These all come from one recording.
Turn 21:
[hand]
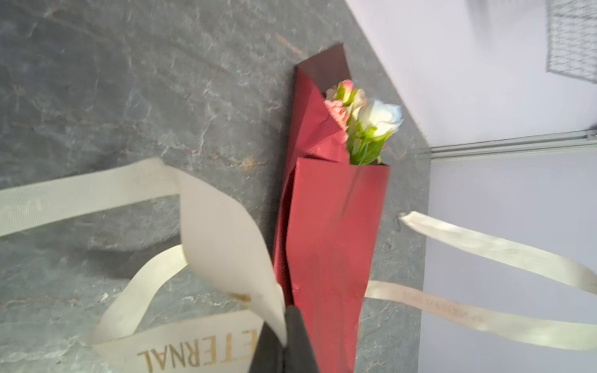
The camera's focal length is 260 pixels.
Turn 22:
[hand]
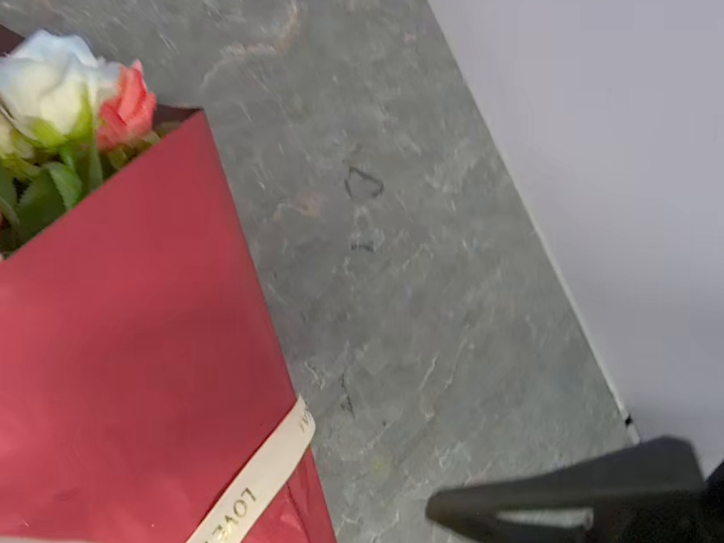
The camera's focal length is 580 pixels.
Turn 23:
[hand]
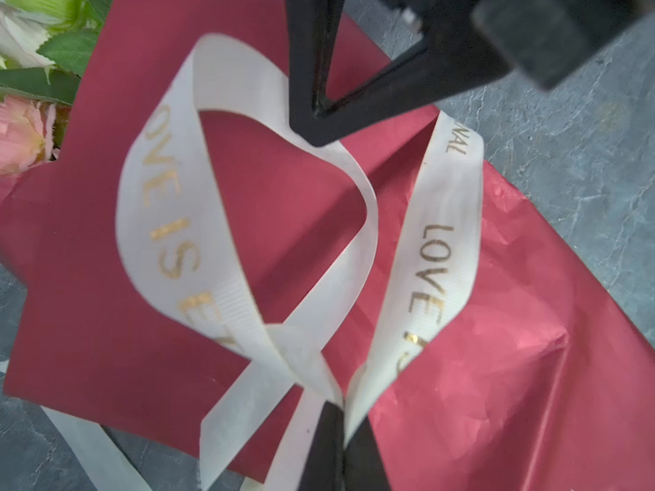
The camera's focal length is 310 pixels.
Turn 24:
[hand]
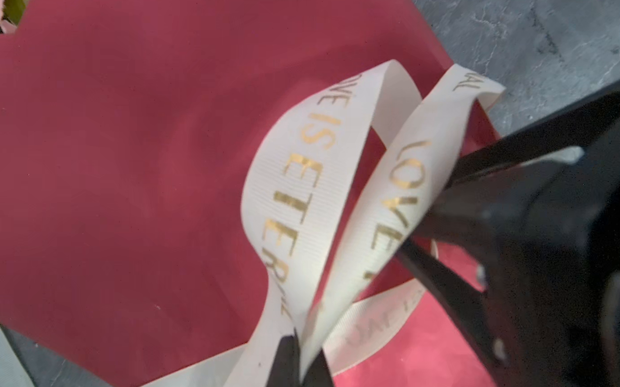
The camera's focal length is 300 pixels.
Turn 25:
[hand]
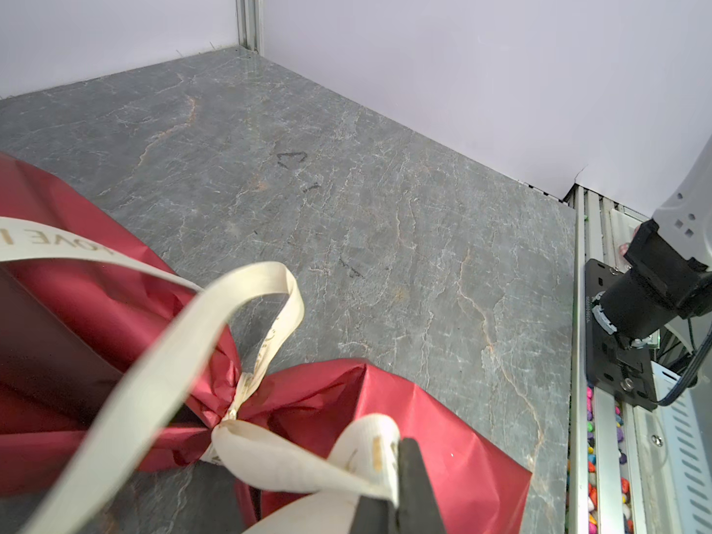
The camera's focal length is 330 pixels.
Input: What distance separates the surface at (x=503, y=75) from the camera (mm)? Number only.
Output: 544
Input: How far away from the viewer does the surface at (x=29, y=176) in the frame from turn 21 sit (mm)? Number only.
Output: 160
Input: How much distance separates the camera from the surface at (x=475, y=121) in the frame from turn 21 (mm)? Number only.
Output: 780
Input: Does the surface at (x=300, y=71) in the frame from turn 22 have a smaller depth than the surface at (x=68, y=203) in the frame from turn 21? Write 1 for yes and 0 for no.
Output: 0
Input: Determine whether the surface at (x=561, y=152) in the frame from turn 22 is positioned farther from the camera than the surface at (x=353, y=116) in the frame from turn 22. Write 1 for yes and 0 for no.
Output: 1
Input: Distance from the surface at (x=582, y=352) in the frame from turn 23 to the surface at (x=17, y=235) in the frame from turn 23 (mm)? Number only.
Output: 284
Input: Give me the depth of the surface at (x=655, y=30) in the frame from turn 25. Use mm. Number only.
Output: 432
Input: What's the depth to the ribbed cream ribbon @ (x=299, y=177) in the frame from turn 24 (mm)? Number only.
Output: 82
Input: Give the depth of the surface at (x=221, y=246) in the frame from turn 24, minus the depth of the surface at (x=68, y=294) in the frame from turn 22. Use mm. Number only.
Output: -159
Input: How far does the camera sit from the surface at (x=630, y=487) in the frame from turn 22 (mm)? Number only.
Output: 190
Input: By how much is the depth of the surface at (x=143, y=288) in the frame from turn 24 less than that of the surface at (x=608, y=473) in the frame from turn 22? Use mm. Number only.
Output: 51
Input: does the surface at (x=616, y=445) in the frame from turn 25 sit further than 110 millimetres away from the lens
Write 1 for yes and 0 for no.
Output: 1
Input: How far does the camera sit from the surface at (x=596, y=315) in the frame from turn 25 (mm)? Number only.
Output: 357
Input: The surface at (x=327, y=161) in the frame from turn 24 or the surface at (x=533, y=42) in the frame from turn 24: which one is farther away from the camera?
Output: surface at (x=533, y=42) in the frame from turn 24
